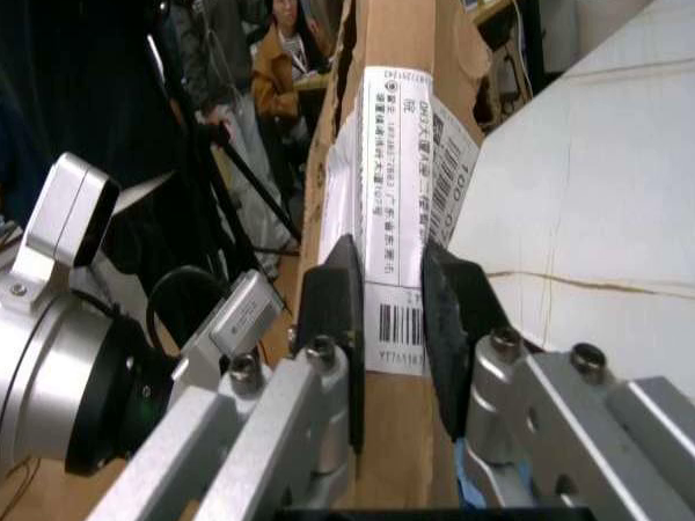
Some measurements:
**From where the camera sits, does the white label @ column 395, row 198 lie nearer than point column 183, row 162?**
Yes

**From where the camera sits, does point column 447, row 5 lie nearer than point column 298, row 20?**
Yes

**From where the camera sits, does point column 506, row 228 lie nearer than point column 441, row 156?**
No

